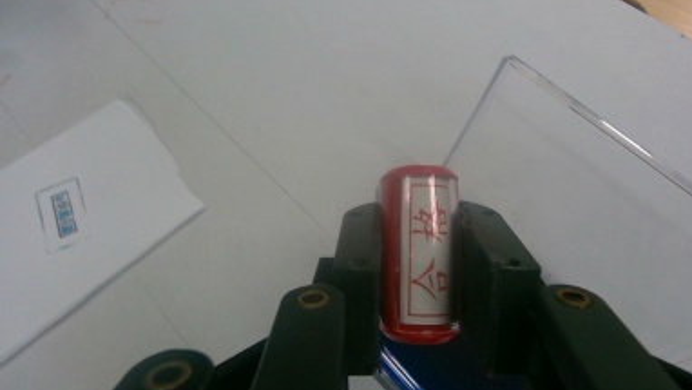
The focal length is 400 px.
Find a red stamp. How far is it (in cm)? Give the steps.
Pixel: (419, 256)
Edge pixels: (418, 165), (418, 343)
Span in pixels = 343 - 165 = 178 px
True span ≈ 4.4 cm
Distance = focal length · true span / span in pixels = 400 · 4.4 / 178 = 9.9 cm
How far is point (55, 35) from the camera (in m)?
0.29
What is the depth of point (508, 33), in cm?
29.6
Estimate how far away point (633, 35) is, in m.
0.30
